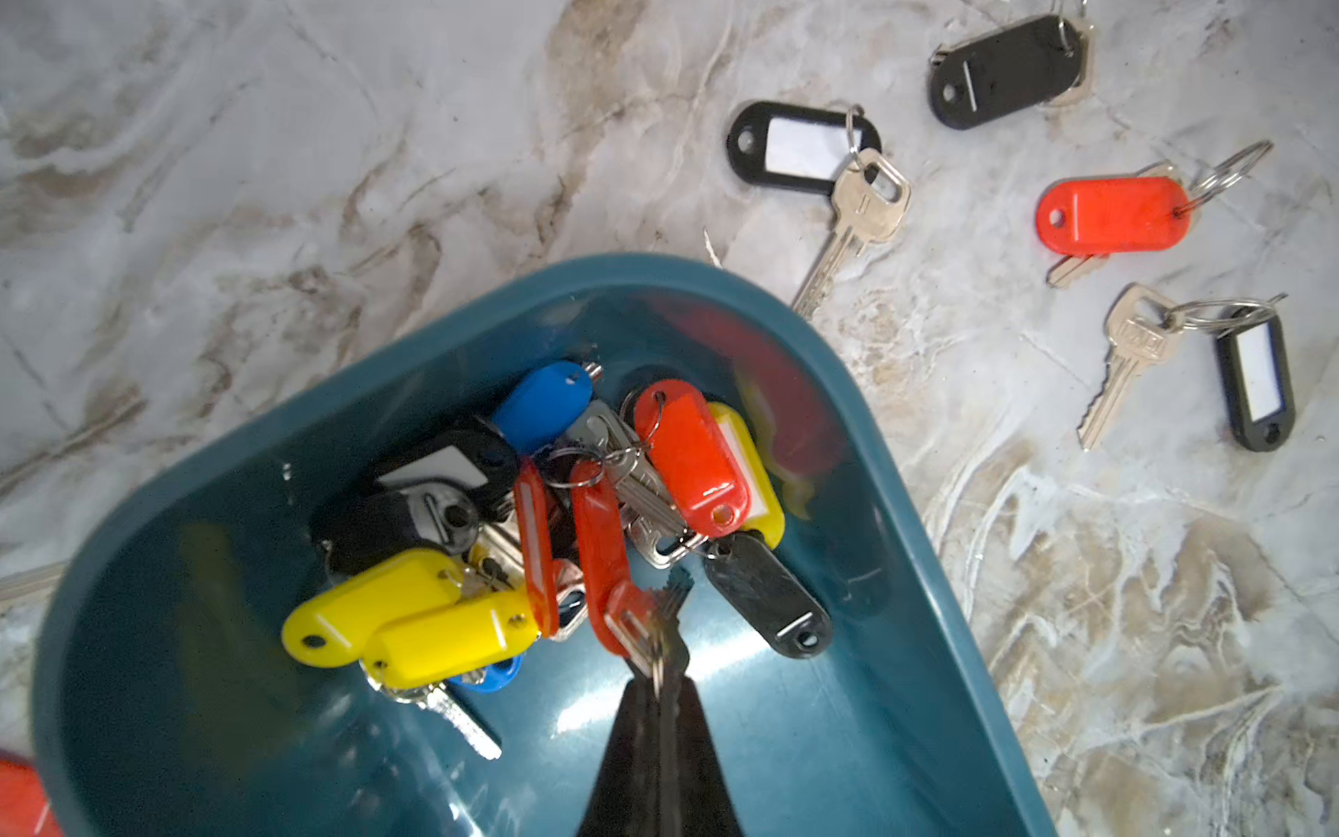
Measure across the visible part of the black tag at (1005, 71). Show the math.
Physical size ~ 5.1 cm
Edge pixels: (929, 99), (1085, 43)
Size in pixels = sqrt((1085 - 929)**2 + (99 - 43)**2) = 166 px
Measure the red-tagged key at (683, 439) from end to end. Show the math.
Physical size ~ 4.2 cm
Edge pixels: (654, 384), (731, 532)
Size in pixels = sqrt((731 - 654)**2 + (532 - 384)**2) = 167 px
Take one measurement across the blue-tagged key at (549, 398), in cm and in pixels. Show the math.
Physical size ~ 2.6 cm
Edge pixels: (507, 441), (582, 366)
Size in pixels = sqrt((582 - 507)**2 + (441 - 366)**2) = 106 px
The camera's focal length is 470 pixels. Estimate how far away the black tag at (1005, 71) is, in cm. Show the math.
Distance = focal length * physical size / size in pixels = 470 * 5.1 / 166 = 14.4 cm
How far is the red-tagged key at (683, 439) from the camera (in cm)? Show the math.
Distance = focal length * physical size / size in pixels = 470 * 4.2 / 167 = 11.8 cm
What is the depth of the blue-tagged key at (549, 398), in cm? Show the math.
Distance = focal length * physical size / size in pixels = 470 * 2.6 / 106 = 11.5 cm
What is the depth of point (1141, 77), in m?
0.151
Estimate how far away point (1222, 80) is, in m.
0.153
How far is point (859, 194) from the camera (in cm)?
14.4
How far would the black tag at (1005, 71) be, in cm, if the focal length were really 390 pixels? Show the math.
Distance = focal length * physical size / size in pixels = 390 * 5.1 / 166 = 12.0 cm
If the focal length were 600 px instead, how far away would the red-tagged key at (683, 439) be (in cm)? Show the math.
Distance = focal length * physical size / size in pixels = 600 * 4.2 / 167 = 15.1 cm
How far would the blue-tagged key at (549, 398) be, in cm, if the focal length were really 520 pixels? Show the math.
Distance = focal length * physical size / size in pixels = 520 * 2.6 / 106 = 12.8 cm
